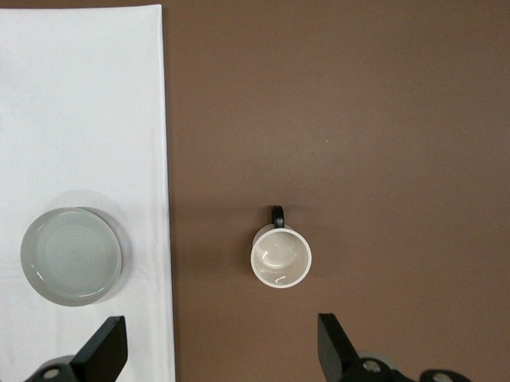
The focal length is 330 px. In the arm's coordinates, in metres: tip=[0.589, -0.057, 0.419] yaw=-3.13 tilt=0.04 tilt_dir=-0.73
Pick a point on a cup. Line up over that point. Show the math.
Cup: pixel (281, 257)
Spot straight below the gripper: (242, 215)
Error right in the picture ~ 0.067 m
Error up in the picture ~ -0.073 m
Picture right, in the arm's axes = (cos(yaw), sin(yaw)) = (cos(-3.13), sin(-3.13)) = (-1.000, -0.012)
Picture up, in the arm's axes = (-sin(yaw), cos(yaw)) = (0.012, -1.000)
Move = error right * picture right + error up * picture up = 0.067 * (-1.000, -0.012) + (-0.073) * (0.012, -1.000) = (-0.068, 0.072) m
Goal = tip + move = (0.589, -0.057) + (-0.068, 0.072) = (0.521, 0.015) m
Length of the move = sqrt((-0.068)**2 + 0.072**2) = 0.099 m
Lined up before the move (within 0.02 m)? 0.099 >= 0.02, so no
